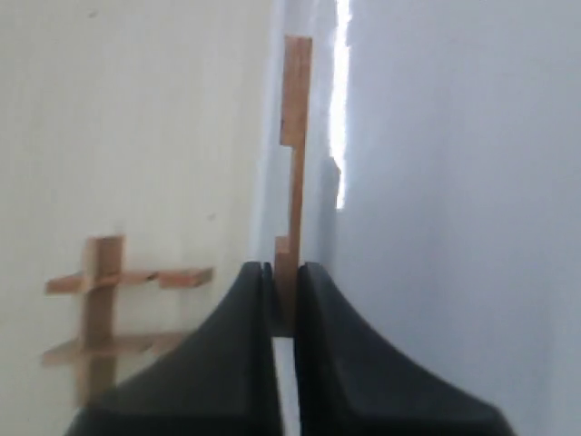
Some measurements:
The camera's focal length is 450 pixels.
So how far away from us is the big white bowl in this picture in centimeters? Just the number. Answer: can't see any big white bowl
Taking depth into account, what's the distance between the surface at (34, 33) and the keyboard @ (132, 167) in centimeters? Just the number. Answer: not found
